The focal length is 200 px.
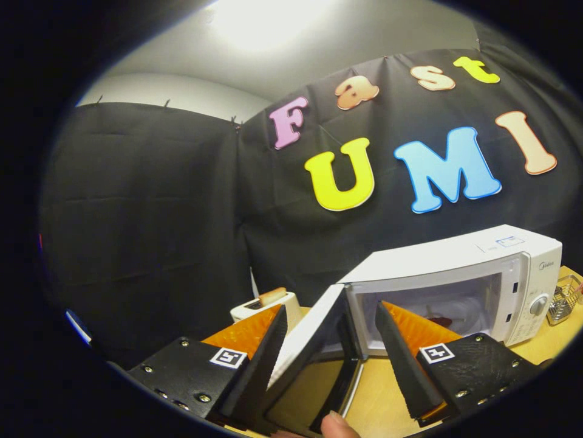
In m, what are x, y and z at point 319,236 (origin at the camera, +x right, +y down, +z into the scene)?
(0.122, 0.087, 0.859)

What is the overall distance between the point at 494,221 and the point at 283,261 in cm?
93.1

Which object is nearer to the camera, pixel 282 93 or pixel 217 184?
pixel 217 184

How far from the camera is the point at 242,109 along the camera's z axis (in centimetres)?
187.9

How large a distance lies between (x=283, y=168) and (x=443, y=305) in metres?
0.959

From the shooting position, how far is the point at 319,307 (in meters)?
0.277

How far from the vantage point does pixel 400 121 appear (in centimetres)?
63.6

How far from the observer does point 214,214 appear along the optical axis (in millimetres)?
1007

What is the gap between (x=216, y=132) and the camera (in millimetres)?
1164

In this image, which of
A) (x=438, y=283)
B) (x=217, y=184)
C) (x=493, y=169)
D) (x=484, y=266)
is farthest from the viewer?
(x=217, y=184)

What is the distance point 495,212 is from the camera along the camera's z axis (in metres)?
0.392

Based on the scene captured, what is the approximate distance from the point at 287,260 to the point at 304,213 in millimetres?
279

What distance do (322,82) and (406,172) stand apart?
2.747ft

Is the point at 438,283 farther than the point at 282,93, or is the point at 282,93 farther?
the point at 282,93

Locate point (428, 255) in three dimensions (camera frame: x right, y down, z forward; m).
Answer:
(0.289, 0.090, 0.345)

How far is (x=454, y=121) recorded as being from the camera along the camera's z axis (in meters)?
0.474

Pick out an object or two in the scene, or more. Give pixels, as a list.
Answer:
- microwave [458,286]
- open door [316,334]

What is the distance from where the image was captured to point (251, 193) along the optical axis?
3.576ft
